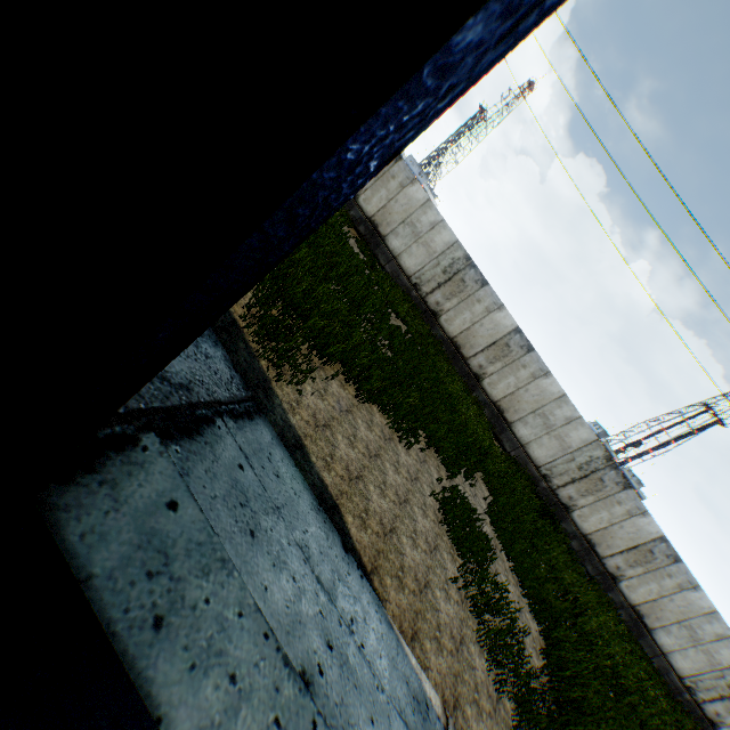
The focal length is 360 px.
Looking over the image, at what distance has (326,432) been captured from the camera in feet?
19.6

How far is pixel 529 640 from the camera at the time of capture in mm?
7871

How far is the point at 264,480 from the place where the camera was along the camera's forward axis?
3854 millimetres

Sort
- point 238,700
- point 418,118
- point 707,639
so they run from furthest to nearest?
point 707,639, point 238,700, point 418,118

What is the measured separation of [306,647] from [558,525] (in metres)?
15.9

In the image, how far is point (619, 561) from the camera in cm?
1662

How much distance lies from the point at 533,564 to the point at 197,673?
11.1 metres

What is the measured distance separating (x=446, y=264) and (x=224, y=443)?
15.9 meters

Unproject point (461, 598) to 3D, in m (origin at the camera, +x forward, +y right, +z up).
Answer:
(6.51, 1.72, -4.16)

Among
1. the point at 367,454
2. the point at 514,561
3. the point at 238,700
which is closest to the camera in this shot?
the point at 238,700

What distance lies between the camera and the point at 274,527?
349 cm

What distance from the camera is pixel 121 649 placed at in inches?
75.5

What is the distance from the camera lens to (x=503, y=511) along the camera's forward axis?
1095 cm

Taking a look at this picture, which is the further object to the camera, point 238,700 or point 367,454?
point 367,454

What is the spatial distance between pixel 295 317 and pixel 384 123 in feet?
21.0

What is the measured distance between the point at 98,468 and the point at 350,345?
5.91 meters

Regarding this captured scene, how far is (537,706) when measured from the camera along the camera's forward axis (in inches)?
253

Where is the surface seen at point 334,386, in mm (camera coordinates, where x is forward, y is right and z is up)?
(7152, -592, -413)

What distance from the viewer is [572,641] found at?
8539 millimetres

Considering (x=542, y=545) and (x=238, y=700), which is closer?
(x=238, y=700)

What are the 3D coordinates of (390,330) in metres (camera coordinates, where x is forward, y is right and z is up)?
(12.47, 0.88, 1.19)

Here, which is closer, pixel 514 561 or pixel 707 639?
pixel 514 561

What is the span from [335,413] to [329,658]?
3.88 m
